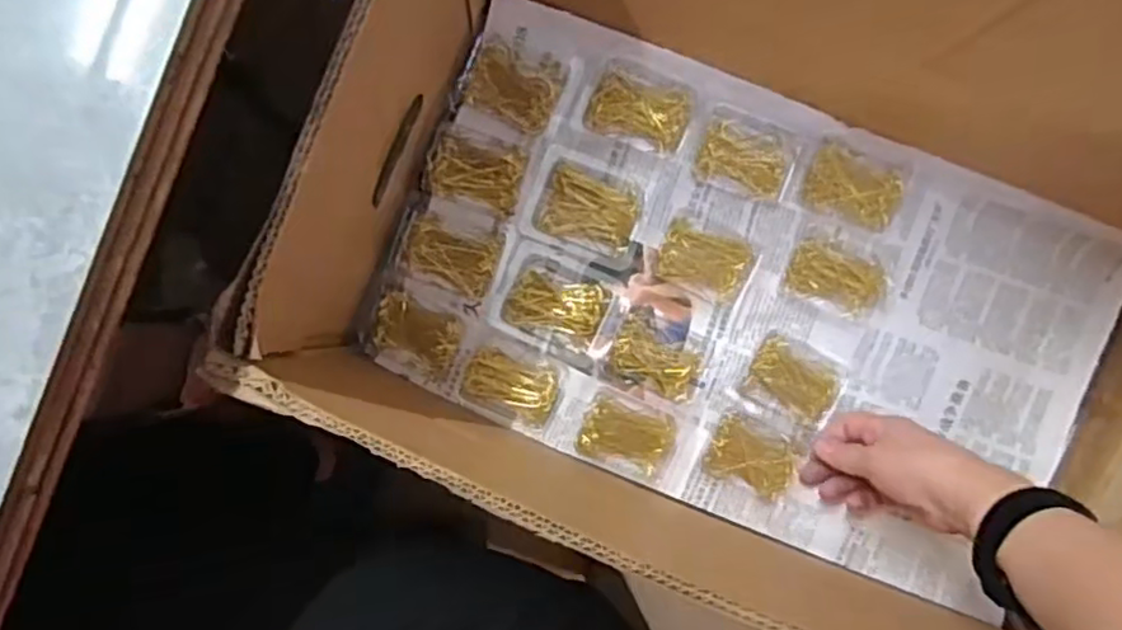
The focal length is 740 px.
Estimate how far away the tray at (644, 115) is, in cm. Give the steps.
Edge pixels: (591, 95), (688, 126)
Real span: about 7.8 cm
Span in pixels = sqrt((688 - 591)^2 + (126 - 95)^2) = 102 px
Distance from the camera = focal length * real span / span in pixels = 740 * 7.8 / 102 = 56.6 cm
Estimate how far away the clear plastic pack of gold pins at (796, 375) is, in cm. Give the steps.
Edge pixels: (751, 359), (835, 402)
Real span: about 7.5 cm
Span in pixels = sqrt((835 - 751)^2 + (402 - 359)^2) = 94 px
Distance from the camera = focal length * real span / span in pixels = 740 * 7.5 / 94 = 59.0 cm
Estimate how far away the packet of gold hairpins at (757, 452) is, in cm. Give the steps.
Edge pixels: (710, 437), (795, 476)
Real span: about 7.4 cm
Span in pixels = sqrt((795 - 710)^2 + (476 - 437)^2) = 94 px
Distance from the camera = focal length * real span / span in pixels = 740 * 7.4 / 94 = 58.3 cm
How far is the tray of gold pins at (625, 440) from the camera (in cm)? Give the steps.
Edge pixels: (582, 419), (672, 452)
Real span: about 7.6 cm
Span in pixels = sqrt((672 - 582)^2 + (452 - 419)^2) = 96 px
Distance from the camera = focal length * real span / span in pixels = 740 * 7.6 / 96 = 58.6 cm
